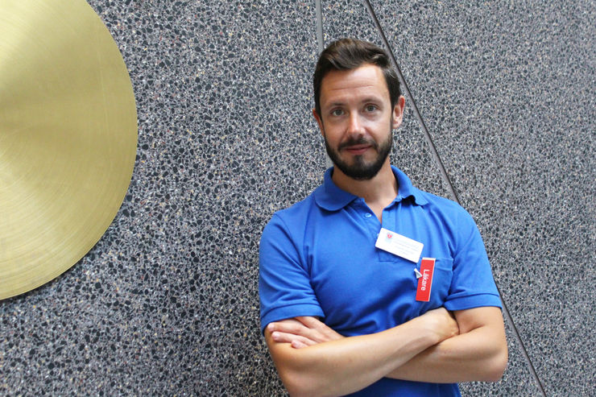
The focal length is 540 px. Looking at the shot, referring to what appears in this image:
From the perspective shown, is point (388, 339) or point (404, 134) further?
point (404, 134)

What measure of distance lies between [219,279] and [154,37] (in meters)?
0.61

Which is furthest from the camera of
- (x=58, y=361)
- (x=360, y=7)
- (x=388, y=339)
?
(x=360, y=7)

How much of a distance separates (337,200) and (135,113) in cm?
51

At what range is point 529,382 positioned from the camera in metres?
1.85

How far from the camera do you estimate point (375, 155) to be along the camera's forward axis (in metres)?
1.14

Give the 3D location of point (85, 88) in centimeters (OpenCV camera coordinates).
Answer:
(-47, -24, 120)

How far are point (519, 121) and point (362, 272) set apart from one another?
1116mm

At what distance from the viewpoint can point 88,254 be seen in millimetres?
1218

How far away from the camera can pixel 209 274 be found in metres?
1.35

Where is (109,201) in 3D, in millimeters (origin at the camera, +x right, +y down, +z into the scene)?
(-425, 7, 1227)

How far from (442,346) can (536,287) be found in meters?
1.00

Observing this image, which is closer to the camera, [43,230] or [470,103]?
[43,230]

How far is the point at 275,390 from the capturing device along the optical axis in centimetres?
143

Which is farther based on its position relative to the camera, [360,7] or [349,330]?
[360,7]

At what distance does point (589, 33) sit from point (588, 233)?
0.77 metres

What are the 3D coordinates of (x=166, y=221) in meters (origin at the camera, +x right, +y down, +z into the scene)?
(-0.32, 0.05, 1.30)

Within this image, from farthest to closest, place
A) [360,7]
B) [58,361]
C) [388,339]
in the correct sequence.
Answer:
[360,7]
[58,361]
[388,339]

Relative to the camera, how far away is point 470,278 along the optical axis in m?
1.12

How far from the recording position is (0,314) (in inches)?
44.6

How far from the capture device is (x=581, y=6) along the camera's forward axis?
81.4 inches

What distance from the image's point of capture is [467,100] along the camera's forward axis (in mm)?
1792

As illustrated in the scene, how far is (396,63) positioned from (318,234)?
794 millimetres
